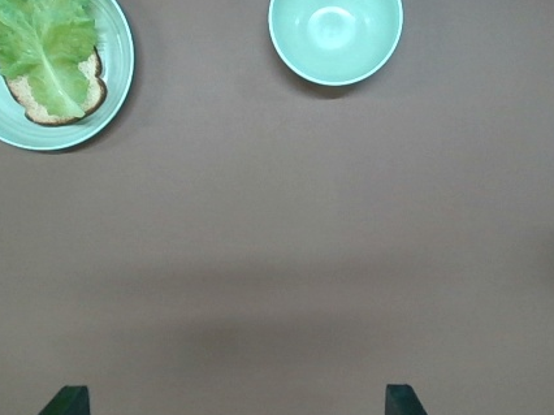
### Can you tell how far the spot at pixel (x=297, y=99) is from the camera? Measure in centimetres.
56.4

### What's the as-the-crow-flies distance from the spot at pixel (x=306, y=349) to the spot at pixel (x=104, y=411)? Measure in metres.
0.250

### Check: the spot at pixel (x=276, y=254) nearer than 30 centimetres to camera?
Nope.

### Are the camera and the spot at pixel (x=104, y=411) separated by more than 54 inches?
Nope.

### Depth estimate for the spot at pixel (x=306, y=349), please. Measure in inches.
23.2

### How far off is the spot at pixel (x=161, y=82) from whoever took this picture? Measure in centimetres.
56.0

